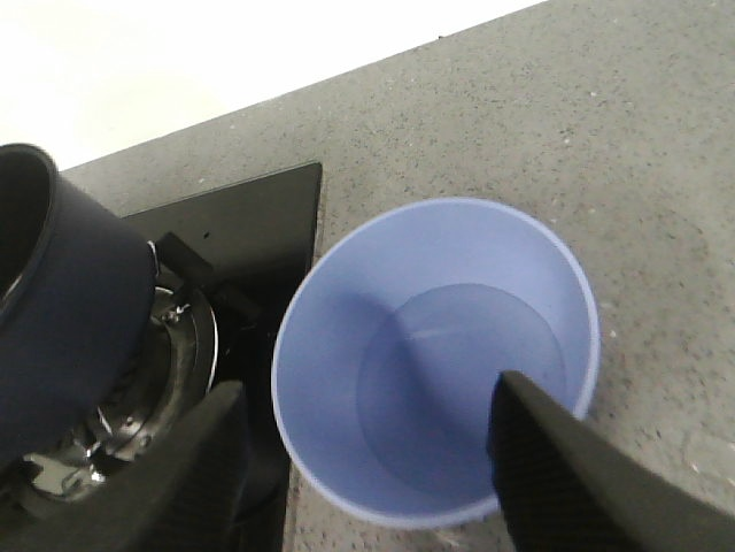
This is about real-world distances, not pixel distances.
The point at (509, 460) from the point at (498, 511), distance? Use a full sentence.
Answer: The distance separating the point at (509, 460) and the point at (498, 511) is roughly 18.5 centimeters.
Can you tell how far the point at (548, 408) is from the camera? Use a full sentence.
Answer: The point at (548, 408) is at a depth of 9.6 centimeters.
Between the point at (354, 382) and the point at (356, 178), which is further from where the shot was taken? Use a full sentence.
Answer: Out of the point at (356, 178) and the point at (354, 382), the one further from the camera is the point at (356, 178).
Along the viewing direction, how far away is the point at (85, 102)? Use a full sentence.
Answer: The point at (85, 102) is at a depth of 54.3 centimeters.
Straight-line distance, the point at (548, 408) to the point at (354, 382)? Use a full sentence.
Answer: Taking depth into account, the point at (548, 408) and the point at (354, 382) are 21.9 centimeters apart.
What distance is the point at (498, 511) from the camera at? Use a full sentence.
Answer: The point at (498, 511) lies at roughly 26.6 centimeters from the camera.
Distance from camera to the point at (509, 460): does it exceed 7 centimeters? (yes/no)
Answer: yes
